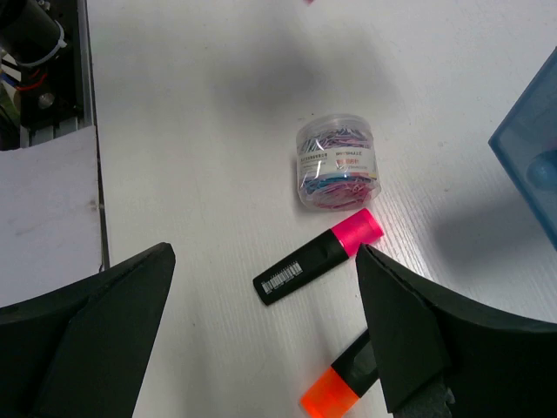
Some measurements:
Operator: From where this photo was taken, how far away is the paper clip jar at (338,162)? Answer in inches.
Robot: 9.3 inches
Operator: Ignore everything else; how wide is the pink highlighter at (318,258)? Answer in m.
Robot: 0.026 metres
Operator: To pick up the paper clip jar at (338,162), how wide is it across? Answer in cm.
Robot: 5.9 centimetres
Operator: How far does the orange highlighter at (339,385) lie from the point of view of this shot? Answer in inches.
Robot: 8.9 inches
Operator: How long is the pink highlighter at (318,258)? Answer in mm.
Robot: 104 millimetres
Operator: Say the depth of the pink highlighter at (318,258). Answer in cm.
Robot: 25.7 centimetres
